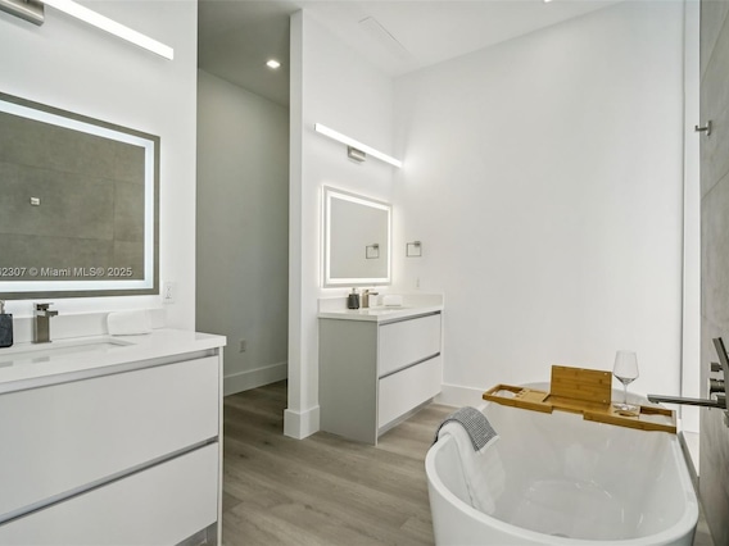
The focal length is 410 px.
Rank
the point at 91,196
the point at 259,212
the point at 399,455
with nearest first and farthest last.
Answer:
the point at 91,196 → the point at 399,455 → the point at 259,212

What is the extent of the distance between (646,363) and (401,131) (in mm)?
2862

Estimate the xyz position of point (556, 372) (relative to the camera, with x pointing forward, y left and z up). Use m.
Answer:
(2.19, -1.05, -0.54)

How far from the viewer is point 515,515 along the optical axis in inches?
72.0

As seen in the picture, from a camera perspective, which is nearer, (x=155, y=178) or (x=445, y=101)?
(x=155, y=178)

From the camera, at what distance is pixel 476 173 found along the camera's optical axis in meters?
3.55

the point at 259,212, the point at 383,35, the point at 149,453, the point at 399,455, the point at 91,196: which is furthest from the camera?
the point at 259,212

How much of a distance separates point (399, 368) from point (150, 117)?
2262mm

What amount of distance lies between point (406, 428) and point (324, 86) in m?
2.72

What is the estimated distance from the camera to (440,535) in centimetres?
114

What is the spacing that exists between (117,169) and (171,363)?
3.31 ft

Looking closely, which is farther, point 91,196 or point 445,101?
point 445,101

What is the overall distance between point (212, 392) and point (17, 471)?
0.64 m

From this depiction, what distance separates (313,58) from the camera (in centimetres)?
305

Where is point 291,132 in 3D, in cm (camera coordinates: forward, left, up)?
(302, 53, 104)

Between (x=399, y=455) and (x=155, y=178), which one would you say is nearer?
(x=155, y=178)

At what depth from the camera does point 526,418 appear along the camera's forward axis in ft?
6.79

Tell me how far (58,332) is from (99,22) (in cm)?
133

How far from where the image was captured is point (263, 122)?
4330mm

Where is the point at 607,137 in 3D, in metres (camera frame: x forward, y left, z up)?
(2.97, -1.82, 1.01)

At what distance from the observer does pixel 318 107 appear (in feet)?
10.2

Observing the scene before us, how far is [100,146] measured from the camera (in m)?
1.91

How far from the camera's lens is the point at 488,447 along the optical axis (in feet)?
6.13
